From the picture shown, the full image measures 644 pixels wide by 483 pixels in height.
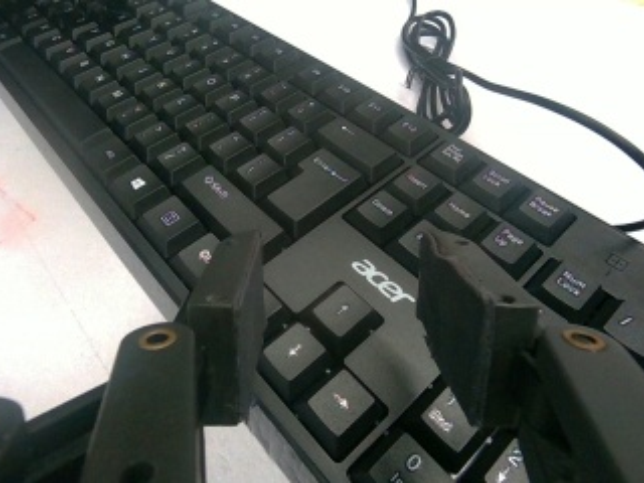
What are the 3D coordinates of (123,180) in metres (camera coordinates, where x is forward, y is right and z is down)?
(0.166, -0.077, -0.024)

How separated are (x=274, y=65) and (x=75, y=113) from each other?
9.6 centimetres

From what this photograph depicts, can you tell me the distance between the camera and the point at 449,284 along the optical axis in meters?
0.084

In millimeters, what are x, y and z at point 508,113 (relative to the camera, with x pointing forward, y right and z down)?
(228, 95, -66)

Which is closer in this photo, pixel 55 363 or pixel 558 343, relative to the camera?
pixel 558 343

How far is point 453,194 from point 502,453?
8.6 cm

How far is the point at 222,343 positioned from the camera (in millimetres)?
71

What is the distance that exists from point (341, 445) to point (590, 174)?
16.8cm

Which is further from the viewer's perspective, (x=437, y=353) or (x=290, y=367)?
(x=290, y=367)

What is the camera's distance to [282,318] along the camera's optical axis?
13.2 centimetres

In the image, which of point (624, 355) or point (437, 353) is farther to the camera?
point (437, 353)

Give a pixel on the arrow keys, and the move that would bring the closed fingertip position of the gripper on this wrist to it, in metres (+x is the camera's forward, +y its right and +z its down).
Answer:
(296, 351), offset (0.010, -0.011, 0.025)

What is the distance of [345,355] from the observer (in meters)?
0.127

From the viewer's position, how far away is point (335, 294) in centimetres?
13.5

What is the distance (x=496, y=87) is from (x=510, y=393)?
142 millimetres

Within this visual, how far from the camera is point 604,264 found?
0.144 meters

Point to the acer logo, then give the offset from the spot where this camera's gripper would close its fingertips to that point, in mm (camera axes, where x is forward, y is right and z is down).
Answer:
[381,280], offset (28, 15, 6)

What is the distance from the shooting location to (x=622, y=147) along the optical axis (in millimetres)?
144

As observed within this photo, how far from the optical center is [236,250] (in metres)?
0.090
